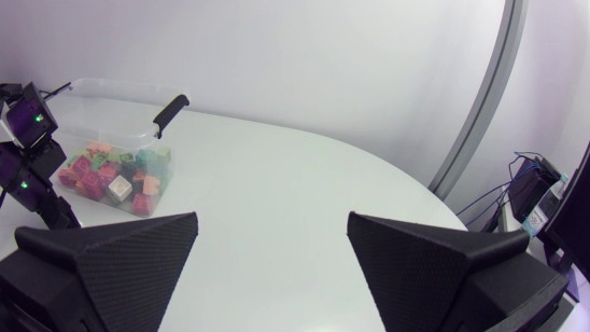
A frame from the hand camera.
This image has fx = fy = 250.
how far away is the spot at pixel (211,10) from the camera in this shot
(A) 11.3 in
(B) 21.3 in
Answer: B
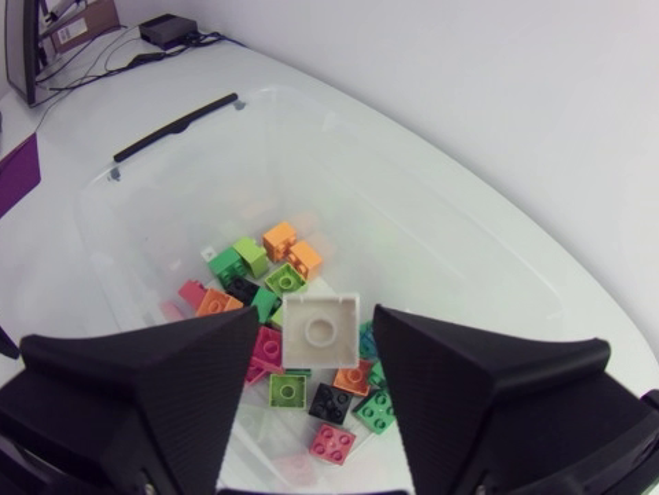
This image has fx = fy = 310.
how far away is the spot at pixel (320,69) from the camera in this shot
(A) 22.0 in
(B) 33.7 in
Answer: A
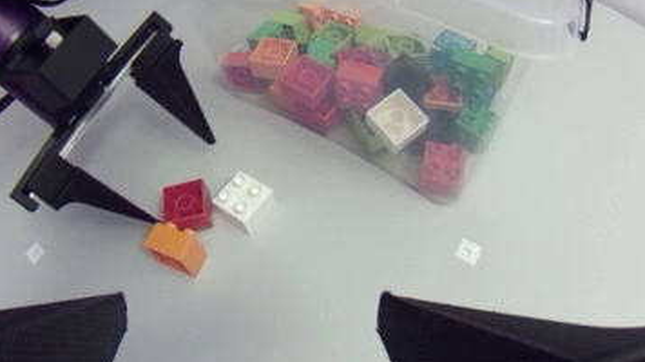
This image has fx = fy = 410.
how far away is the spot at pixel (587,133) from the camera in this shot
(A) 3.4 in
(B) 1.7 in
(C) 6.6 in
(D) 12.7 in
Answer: D
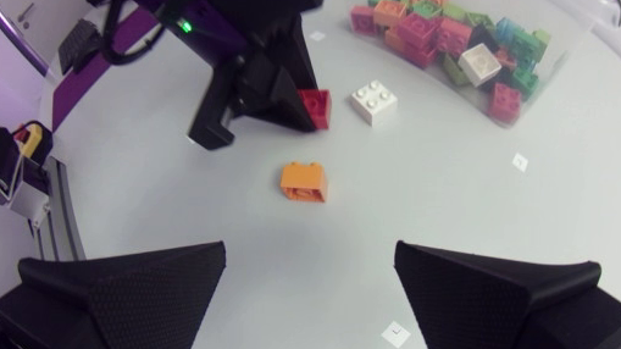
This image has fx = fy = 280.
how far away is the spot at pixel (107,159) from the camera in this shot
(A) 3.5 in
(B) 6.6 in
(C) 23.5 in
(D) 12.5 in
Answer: D
